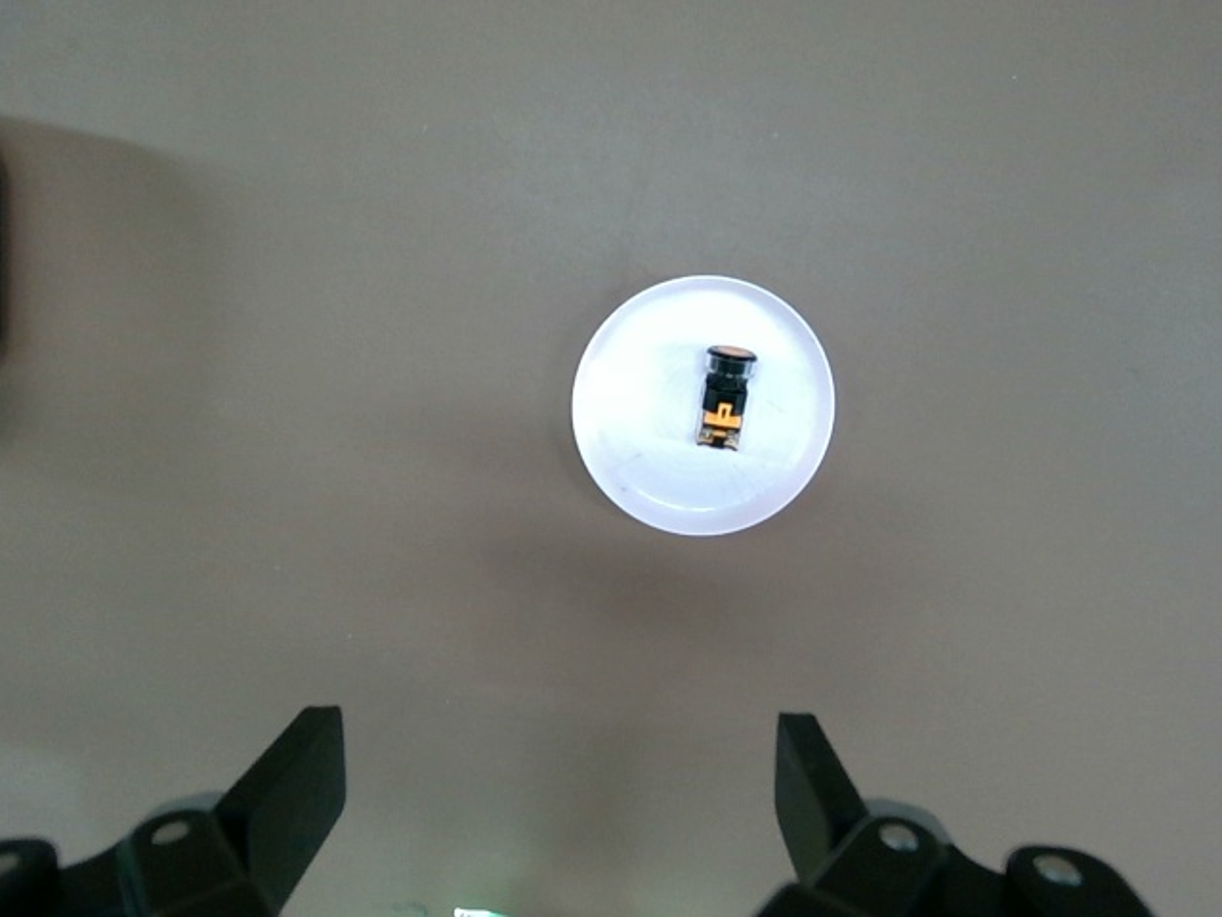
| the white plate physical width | 186 mm |
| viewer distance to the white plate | 537 mm |
